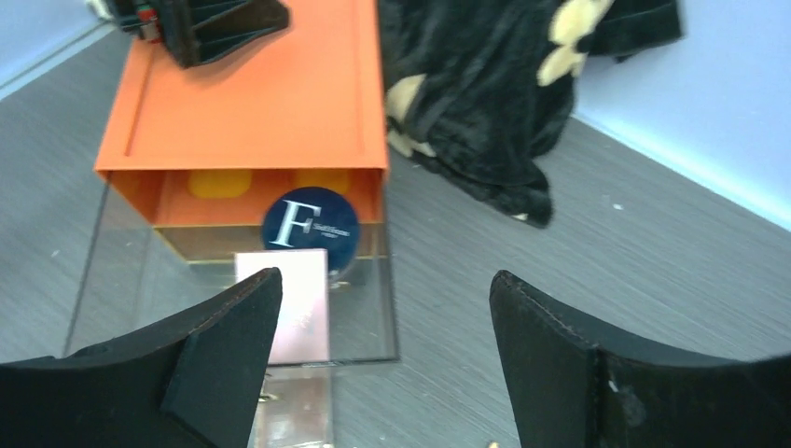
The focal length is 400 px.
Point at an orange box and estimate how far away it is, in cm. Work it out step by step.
Pixel: (251, 126)
Opposite edges: (95, 169), (382, 99)
Apparent size = sqrt((382 - 95)^2 + (169 - 99)^2) = 295 px
True size ≈ 16.9 cm
Distance = focal length * true size / apparent size = 400 * 16.9 / 295 = 22.9 cm
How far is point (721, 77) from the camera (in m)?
0.46
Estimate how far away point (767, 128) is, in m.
0.47
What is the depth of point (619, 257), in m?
0.48
